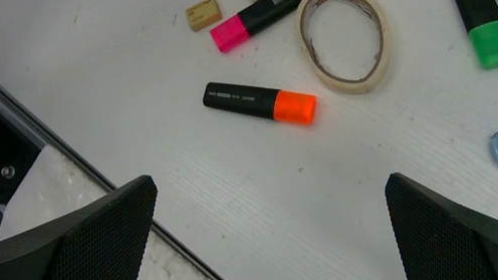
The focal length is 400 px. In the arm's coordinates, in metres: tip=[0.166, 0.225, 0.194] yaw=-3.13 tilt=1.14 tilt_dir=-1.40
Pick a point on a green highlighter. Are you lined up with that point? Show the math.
Green highlighter: at (483, 20)
Going straight down, the gripper lands at: (344, 201)
Gap right in the image ≈ 0.116 m
Gap up in the image ≈ 0.136 m
Image right, in the arm's axes = (cos(yaw), sin(yaw)) = (cos(-3.13), sin(-3.13)) = (-1.000, -0.012)
Image up, in the arm's axes = (-sin(yaw), cos(yaw)) = (0.012, -1.000)
Move = gap right * image right + gap up * image up = 0.116 * (-1.000, -0.012) + 0.136 * (0.012, -1.000) = (-0.114, -0.137) m
Goal = tip + move = (0.166, 0.225) + (-0.114, -0.137) = (0.052, 0.088) m
Length of the move = sqrt((-0.114)^2 + (-0.137)^2) = 0.178 m
Lined up (within 0.02 m)? 0.178 >= 0.02, so no
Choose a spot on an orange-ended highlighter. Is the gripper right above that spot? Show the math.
Orange-ended highlighter: at (278, 105)
Going straight down, the gripper lands at: (344, 201)
Gap right in the image ≈ -0.050 m
Gap up in the image ≈ 0.081 m
Image right, in the arm's axes = (cos(yaw), sin(yaw)) = (cos(-3.13), sin(-3.13)) = (-1.000, -0.012)
Image up, in the arm's axes = (-sin(yaw), cos(yaw)) = (0.012, -1.000)
Move = gap right * image right + gap up * image up = -0.050 * (-1.000, -0.012) + 0.081 * (0.012, -1.000) = (0.051, -0.080) m
Goal = tip + move = (0.166, 0.225) + (0.051, -0.080) = (0.217, 0.145) m
Length of the move = sqrt(0.051^2 + (-0.080)^2) = 0.095 m
Lined up (within 0.02 m)? 0.095 >= 0.02, so no
